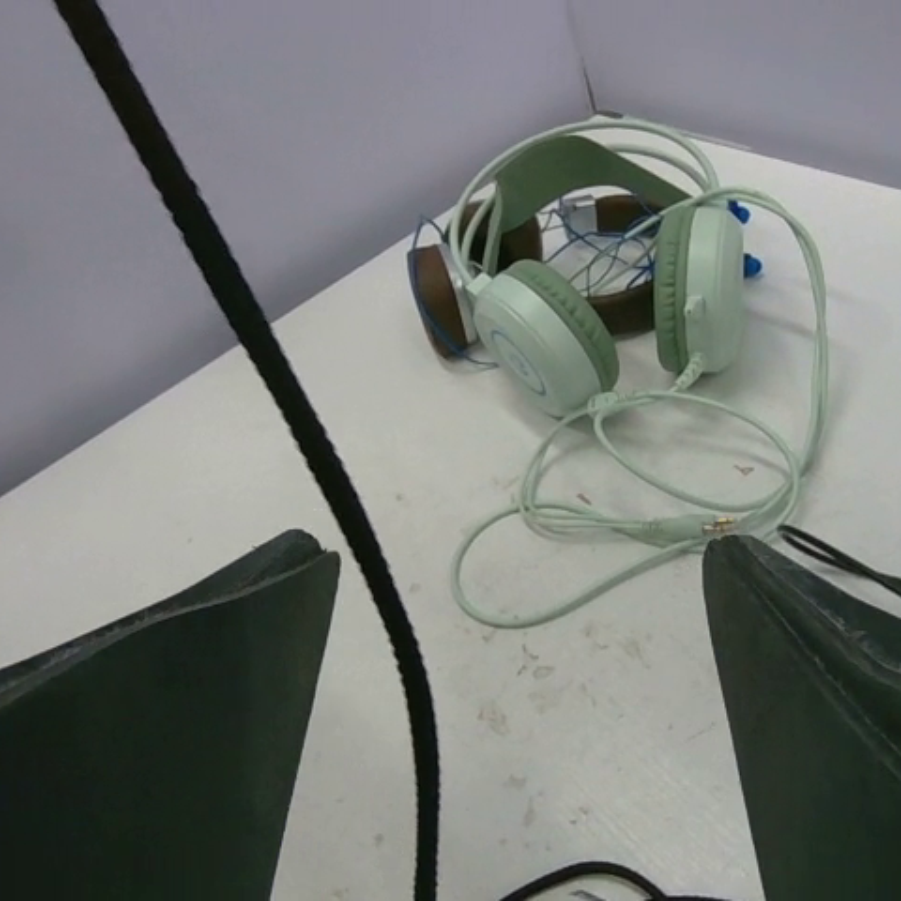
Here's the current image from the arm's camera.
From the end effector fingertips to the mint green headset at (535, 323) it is 32.9 cm.
